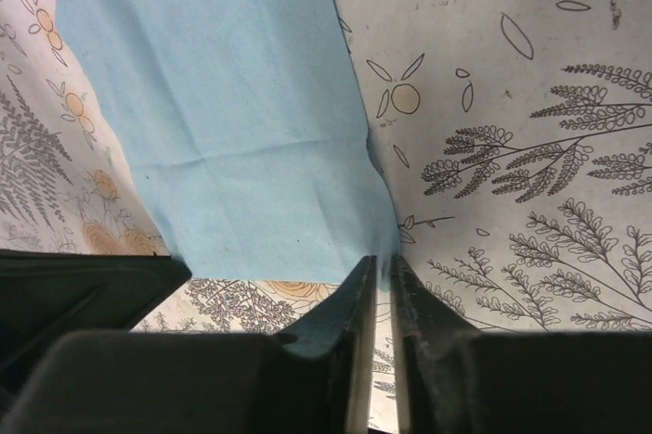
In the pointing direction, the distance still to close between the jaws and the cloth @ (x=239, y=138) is 4 cm.
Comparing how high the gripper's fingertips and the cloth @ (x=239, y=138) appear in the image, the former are lower.
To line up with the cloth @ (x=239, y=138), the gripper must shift left.
